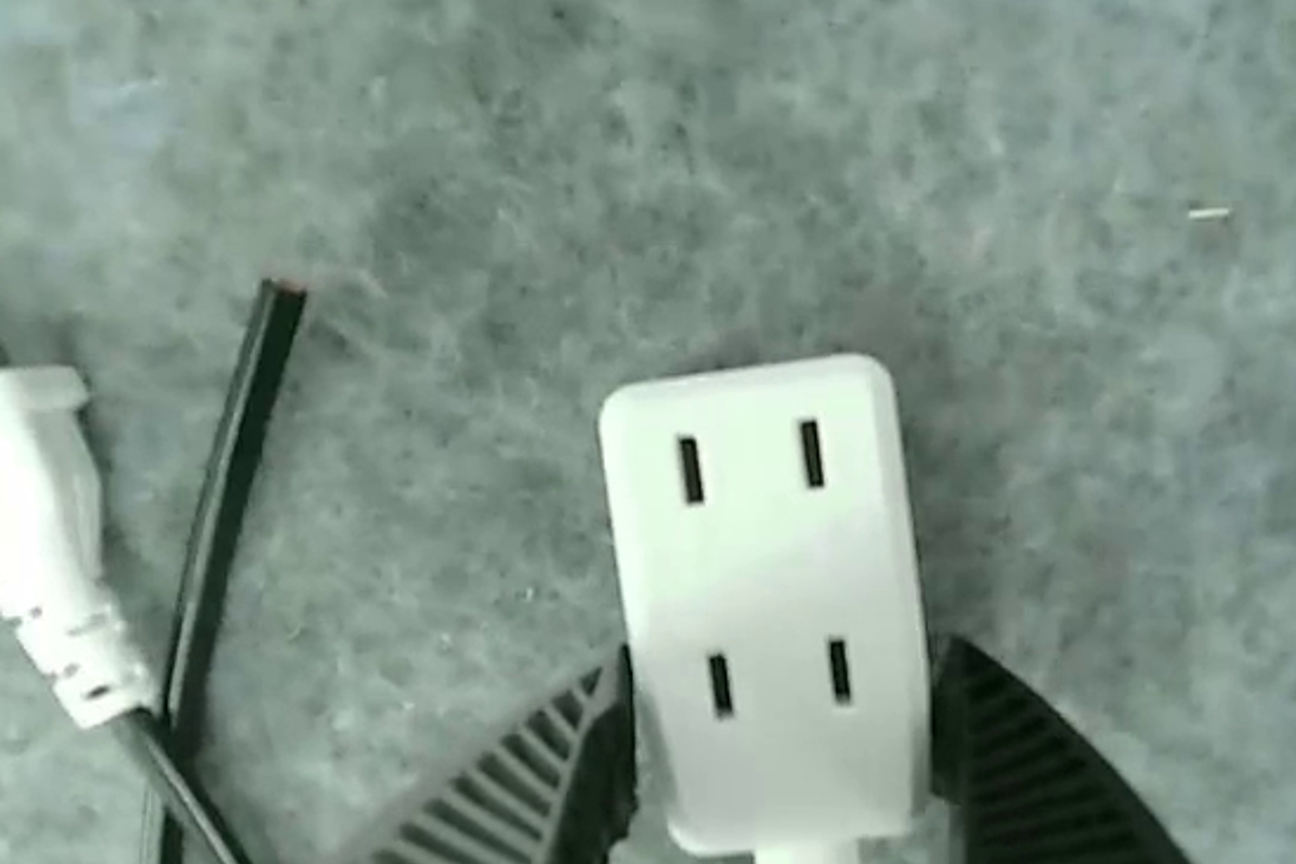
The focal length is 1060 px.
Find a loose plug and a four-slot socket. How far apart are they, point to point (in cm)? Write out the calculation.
Loose plug: pixel (48, 534), depth ≈ 12.6 cm
Four-slot socket: pixel (756, 534), depth ≈ 10.4 cm
Offset across the image ≈ 8.4 cm
Depth offset = 12.6 − 10.4 = 2.2 cm
Total distance = √(offset across the image² + depth offset²) = √(8.4² + 2.2²) = 8.7 cm
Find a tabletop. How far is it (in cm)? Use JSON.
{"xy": [1181, 296], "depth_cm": 12.2}
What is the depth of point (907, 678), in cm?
10.8
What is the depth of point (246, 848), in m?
0.14
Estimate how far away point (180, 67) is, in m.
0.12
